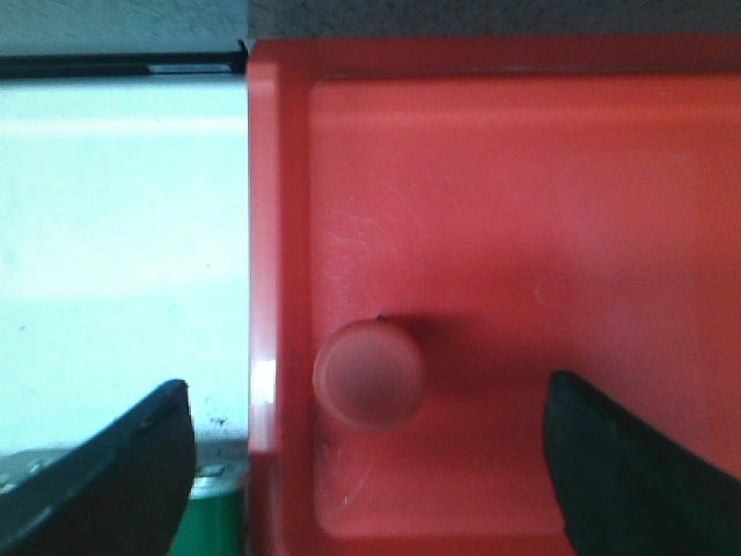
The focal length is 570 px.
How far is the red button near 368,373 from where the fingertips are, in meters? 0.07m.
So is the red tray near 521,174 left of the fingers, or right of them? Right.
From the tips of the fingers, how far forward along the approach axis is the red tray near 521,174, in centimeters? 17cm.
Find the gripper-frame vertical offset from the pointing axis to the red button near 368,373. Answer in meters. Down 0.03m.
